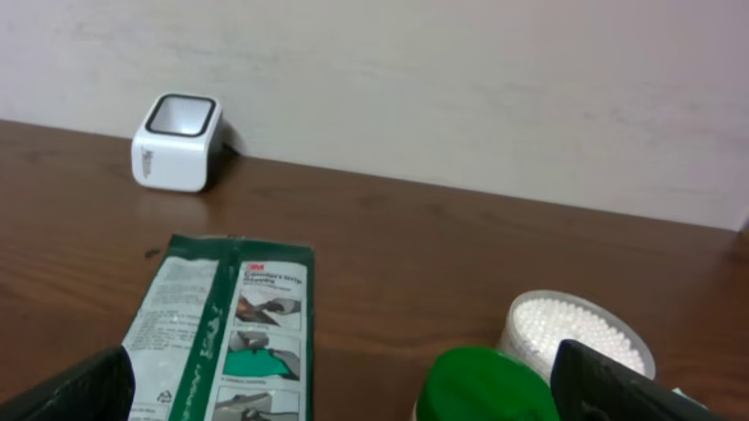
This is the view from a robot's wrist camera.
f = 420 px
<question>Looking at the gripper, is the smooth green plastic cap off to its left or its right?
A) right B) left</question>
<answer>A</answer>
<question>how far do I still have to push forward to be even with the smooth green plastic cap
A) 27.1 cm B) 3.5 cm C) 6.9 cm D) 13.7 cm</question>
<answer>C</answer>
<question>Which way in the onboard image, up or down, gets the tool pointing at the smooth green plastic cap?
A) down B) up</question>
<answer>A</answer>
